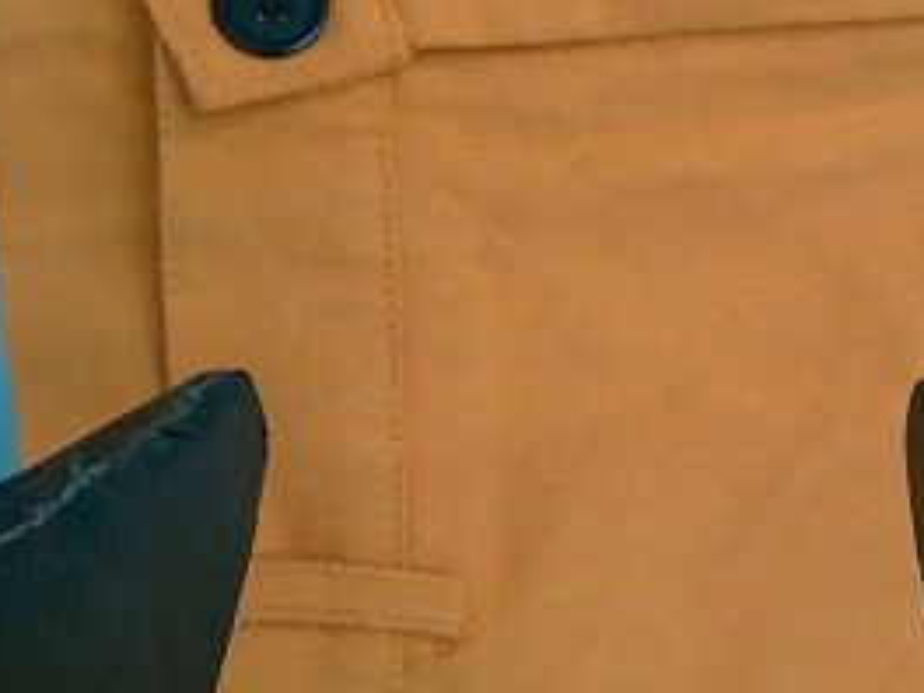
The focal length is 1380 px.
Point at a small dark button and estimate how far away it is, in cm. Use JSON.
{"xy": [267, 1], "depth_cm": 24.2}
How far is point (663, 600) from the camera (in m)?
0.274
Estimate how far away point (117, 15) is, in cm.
24.2
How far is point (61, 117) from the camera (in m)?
0.243
